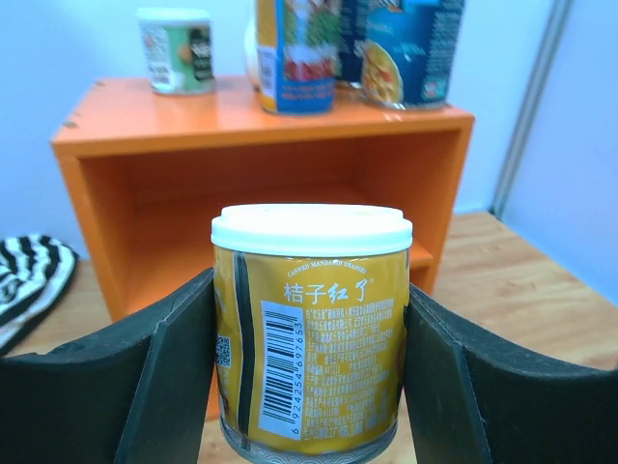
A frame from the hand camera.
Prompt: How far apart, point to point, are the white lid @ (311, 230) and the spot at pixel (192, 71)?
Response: 329 millimetres.

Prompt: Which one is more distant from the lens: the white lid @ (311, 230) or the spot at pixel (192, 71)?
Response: The spot at pixel (192, 71).

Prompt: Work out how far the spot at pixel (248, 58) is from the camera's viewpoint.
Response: 376 millimetres.

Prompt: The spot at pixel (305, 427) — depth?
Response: 103 millimetres.

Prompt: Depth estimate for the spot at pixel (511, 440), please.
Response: 60 millimetres.

